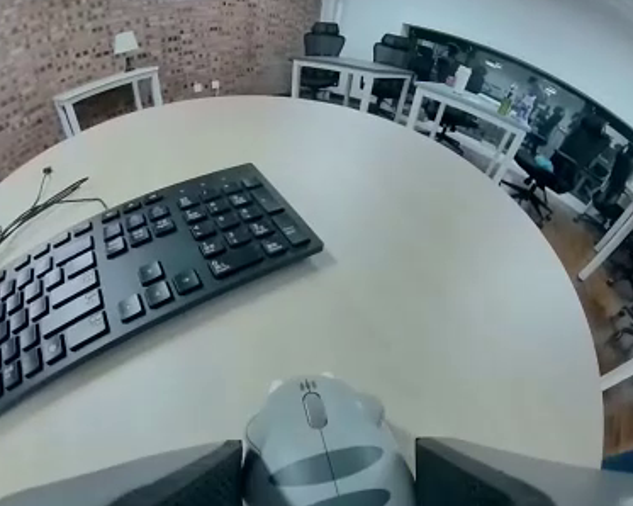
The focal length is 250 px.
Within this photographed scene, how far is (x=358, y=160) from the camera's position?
0.351 m

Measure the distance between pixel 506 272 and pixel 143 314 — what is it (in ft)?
0.988

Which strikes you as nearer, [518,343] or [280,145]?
[518,343]

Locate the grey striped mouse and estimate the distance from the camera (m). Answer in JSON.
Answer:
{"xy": [326, 493], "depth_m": 0.056}

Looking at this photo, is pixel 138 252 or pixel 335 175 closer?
pixel 138 252

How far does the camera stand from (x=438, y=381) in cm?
13.3

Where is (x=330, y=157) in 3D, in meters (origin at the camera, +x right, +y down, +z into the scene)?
(0.018, -0.130, 0.349)

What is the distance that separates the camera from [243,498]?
0.210 ft

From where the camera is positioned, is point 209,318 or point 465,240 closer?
point 209,318

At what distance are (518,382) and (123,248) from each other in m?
0.296

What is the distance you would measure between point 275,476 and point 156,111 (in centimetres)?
76.6

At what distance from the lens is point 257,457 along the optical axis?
6.5 centimetres

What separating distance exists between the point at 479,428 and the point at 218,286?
0.184m

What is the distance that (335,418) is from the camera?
6.8 centimetres

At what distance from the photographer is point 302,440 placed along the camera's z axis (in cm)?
6.5

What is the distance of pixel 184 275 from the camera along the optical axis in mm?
152

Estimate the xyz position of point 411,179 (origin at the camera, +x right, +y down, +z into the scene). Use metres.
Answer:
(0.122, -0.100, 0.328)

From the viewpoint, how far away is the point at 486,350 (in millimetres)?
151
